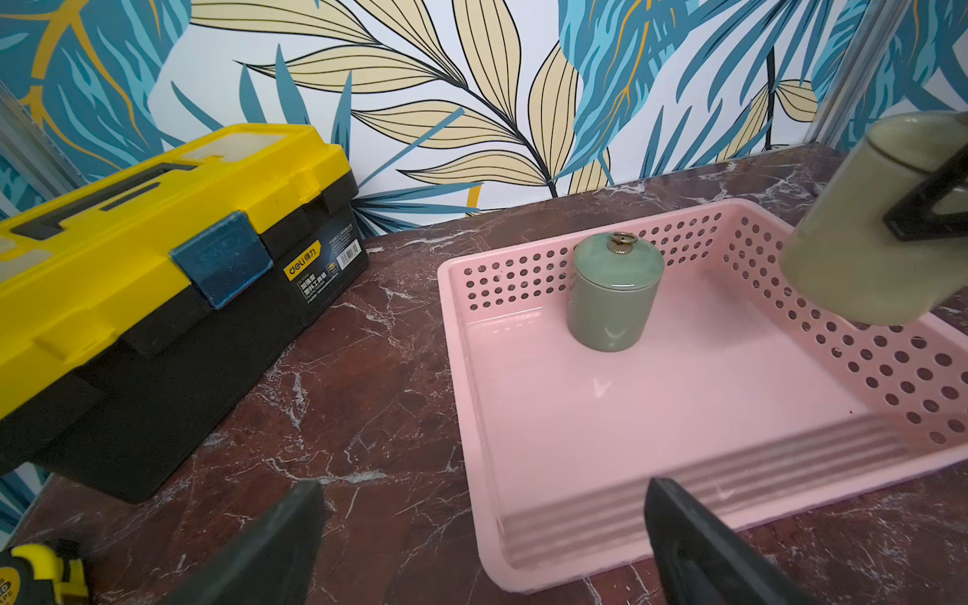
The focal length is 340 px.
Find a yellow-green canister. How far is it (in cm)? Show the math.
Location: (616, 263)
Opposite edges: (591, 348), (628, 233)
Apparent size = √((628 - 591)² + (348 - 233)²) = 121 px
Physical size ≈ 11.0 cm
Distance from the camera = focal length · physical size / apparent size = 340 · 11.0 / 121 = 30.9 cm
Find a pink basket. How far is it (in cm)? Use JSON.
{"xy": [788, 410], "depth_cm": 28.5}
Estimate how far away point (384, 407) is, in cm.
33.0
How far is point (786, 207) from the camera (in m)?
0.491
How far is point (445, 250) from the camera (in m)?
0.504
